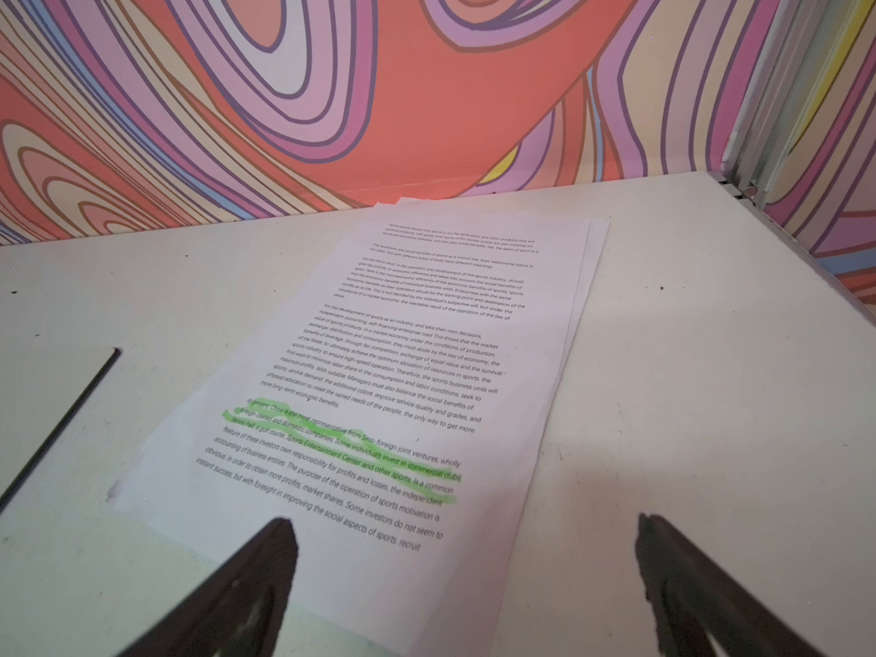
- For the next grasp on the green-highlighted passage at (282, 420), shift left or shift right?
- Left
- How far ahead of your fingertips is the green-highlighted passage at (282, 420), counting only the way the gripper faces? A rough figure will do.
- Approximately 4 inches
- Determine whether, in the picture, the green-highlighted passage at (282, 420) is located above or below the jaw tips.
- Above
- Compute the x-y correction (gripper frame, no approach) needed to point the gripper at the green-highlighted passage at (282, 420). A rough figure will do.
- 4 inches to the left, 2 inches down
